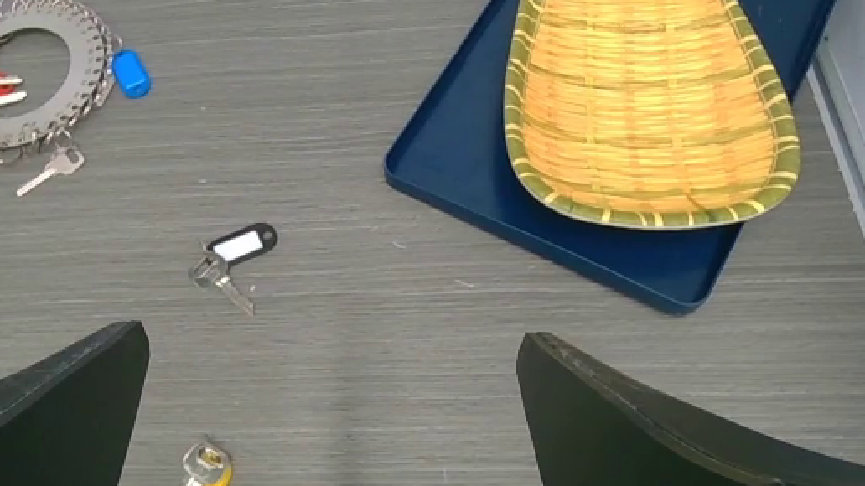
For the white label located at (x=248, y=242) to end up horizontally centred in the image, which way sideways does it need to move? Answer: Right
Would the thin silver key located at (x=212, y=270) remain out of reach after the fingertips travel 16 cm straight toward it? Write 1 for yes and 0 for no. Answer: 1
